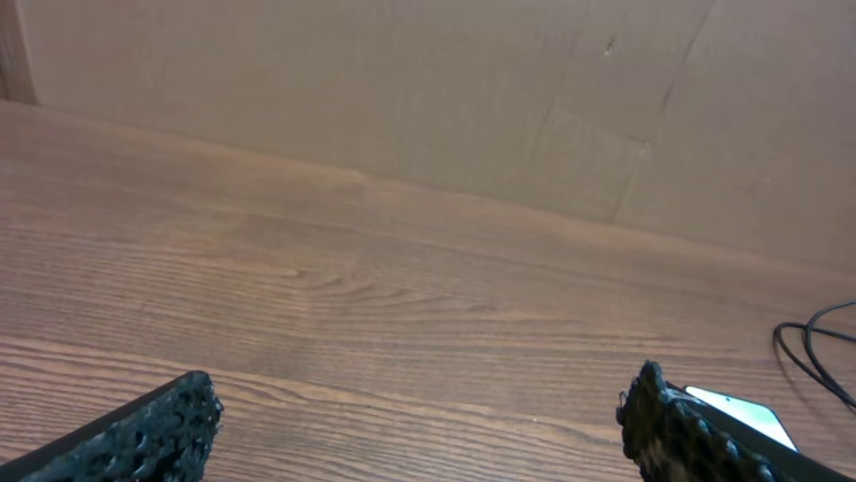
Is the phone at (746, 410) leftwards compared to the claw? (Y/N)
N
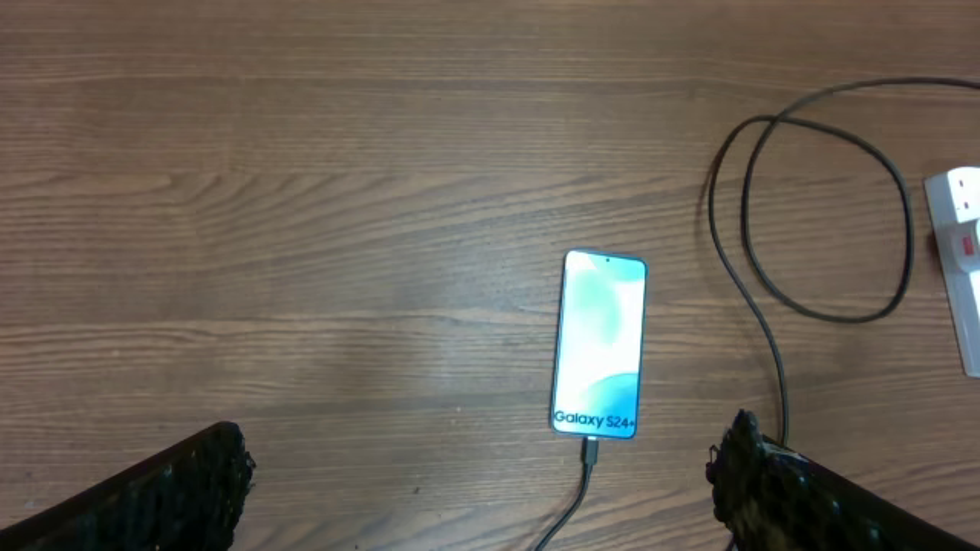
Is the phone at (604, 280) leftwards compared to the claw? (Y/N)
N
